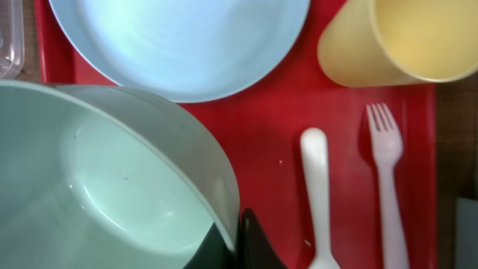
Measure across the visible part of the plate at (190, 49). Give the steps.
Real span ≈ 14.7 cm
Edge pixels: (78, 51), (287, 51)
Span in the image = 287 - 78 = 209 px
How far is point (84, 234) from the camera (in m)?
0.128
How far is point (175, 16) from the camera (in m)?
0.187
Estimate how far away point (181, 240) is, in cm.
12.8
